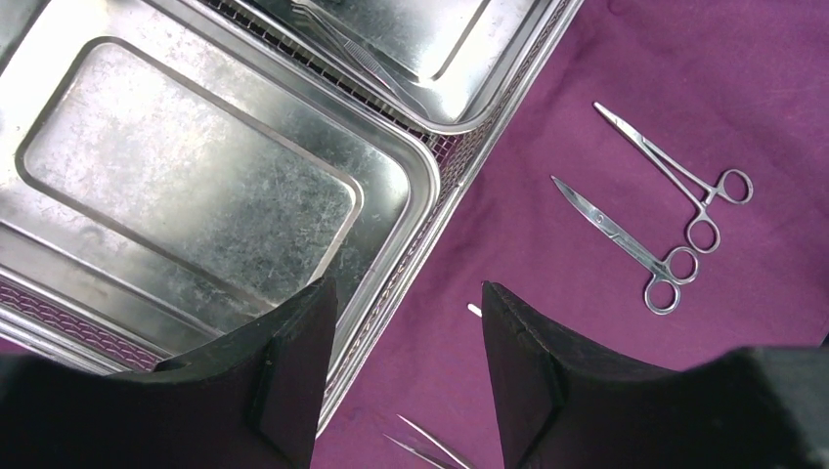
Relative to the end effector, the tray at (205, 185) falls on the left.
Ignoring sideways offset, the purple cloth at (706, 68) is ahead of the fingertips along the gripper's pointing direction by 20.4 cm.
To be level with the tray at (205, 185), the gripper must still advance 9.9 cm.
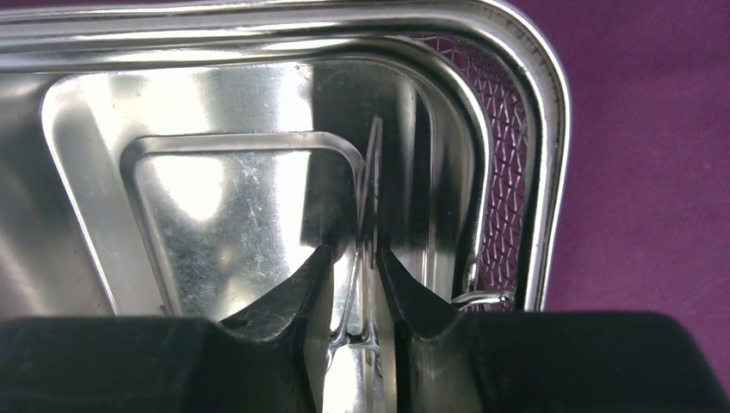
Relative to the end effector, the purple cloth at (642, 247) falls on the right.
